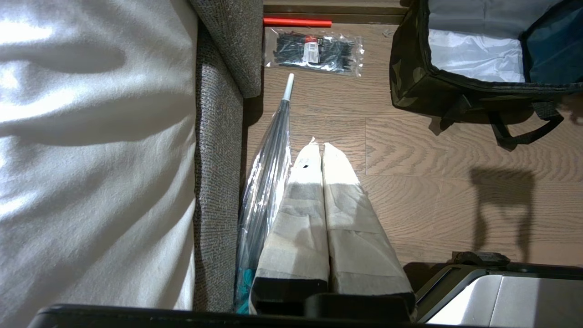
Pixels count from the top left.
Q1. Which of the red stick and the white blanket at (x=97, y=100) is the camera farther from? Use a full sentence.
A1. Comparing how far the red stick and the white blanket at (x=97, y=100) are from the camera, the farther is the red stick.

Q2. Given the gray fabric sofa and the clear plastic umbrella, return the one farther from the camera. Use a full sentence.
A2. Of the gray fabric sofa and the clear plastic umbrella, the one sitting further away is the clear plastic umbrella.

